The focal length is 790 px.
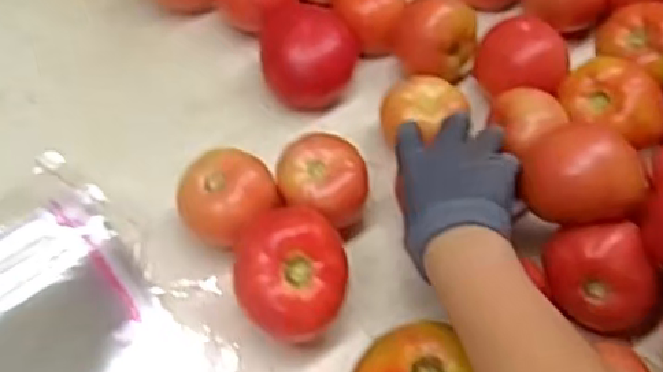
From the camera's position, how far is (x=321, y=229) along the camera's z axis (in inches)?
22.38

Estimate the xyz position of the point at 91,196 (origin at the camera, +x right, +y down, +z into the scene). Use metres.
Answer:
(-0.201, 0.008, 0.655)

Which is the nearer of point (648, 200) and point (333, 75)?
point (648, 200)

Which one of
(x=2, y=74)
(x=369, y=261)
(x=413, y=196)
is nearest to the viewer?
(x=413, y=196)

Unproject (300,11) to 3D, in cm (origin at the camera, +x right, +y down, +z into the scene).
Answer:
(-2.8, -15.7, 70.1)

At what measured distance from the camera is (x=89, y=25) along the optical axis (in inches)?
29.96

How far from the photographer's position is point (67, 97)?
2.346 feet

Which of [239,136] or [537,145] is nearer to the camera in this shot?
[537,145]

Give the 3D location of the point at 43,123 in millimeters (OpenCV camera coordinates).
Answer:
(-259, -56, 703)

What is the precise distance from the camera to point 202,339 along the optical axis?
1.938 feet

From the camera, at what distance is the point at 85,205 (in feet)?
2.120

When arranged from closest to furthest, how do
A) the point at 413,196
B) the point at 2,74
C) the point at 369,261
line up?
the point at 413,196
the point at 369,261
the point at 2,74

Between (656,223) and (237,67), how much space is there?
1.258 ft

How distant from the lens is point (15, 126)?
2.305 feet

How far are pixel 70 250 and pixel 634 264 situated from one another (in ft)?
1.384

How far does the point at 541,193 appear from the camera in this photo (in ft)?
1.930

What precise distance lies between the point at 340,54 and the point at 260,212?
18.1 cm

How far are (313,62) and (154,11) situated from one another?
0.187 m

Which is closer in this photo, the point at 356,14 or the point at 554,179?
the point at 554,179

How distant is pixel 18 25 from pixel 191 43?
17.5 centimetres

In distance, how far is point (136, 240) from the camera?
2.097 ft

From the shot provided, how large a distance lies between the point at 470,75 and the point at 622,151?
0.193 metres

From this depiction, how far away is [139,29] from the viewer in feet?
2.482
